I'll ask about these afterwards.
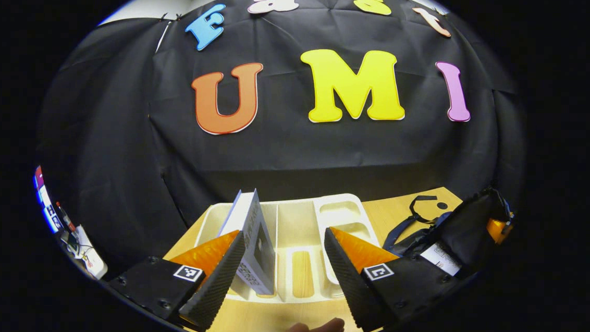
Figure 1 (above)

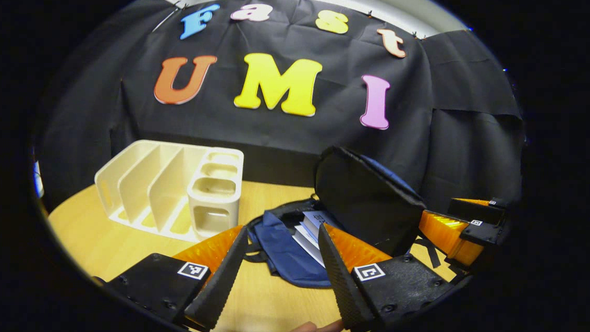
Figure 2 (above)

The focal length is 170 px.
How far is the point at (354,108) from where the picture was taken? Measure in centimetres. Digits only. 65.4
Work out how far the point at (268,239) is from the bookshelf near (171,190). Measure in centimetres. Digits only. 28.2
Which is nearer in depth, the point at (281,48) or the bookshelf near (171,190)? bookshelf near (171,190)
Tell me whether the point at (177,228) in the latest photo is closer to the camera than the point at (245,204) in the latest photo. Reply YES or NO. YES.
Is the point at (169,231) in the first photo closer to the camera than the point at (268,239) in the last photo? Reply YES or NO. NO.
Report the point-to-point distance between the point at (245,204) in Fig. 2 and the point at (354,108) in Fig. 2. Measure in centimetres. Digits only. 61.6
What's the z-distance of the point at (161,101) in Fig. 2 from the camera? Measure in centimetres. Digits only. 51.3
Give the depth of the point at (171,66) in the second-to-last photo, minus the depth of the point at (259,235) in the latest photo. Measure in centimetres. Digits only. 12.4
